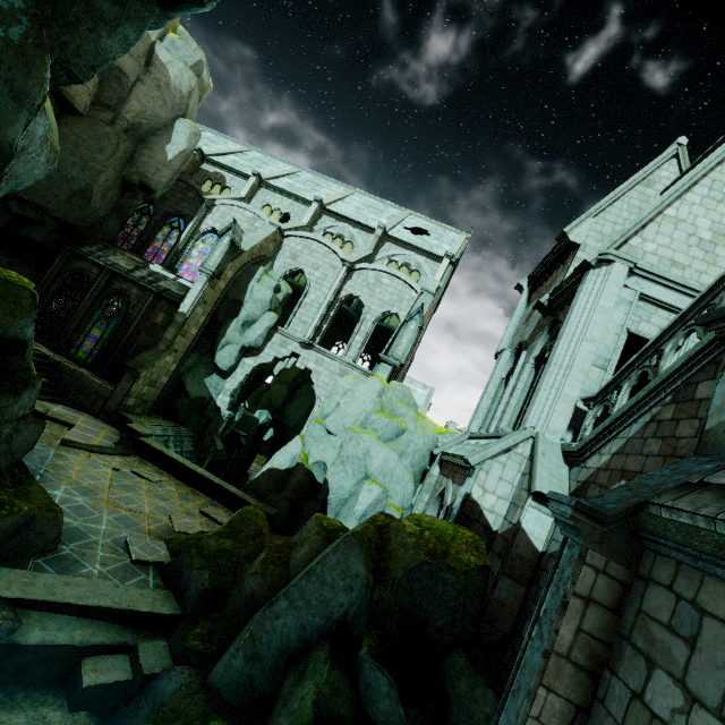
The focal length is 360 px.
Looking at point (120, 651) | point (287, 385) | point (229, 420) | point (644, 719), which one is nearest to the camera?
point (644, 719)

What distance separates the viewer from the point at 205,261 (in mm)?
21078

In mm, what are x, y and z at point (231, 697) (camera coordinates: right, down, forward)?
(-2190, 5602, 6066)

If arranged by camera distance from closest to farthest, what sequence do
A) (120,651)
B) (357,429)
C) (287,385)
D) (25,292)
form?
(120,651) < (25,292) < (357,429) < (287,385)

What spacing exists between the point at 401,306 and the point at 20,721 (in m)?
22.9

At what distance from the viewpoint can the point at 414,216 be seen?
114 ft

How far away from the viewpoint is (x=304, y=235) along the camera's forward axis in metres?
26.3

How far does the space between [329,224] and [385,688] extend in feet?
98.1

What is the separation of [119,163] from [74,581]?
23905 mm

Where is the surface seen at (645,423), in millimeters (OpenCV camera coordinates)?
(5190, 1113, 6656)

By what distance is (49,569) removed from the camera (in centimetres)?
761

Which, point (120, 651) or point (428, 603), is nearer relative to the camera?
point (428, 603)

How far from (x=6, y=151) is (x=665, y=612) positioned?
8126 millimetres

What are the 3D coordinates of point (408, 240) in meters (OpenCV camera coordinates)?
(3.77, -10.00, 29.77)

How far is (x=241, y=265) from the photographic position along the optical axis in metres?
23.3

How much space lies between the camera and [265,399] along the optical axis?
121 feet

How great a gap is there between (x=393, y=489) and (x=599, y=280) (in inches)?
419

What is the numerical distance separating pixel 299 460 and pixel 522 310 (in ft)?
42.7

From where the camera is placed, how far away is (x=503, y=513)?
29.1 feet

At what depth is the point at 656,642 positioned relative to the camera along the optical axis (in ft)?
11.2

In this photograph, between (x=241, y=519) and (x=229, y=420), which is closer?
(x=241, y=519)

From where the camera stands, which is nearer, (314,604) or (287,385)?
(314,604)

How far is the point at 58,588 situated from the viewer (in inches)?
281
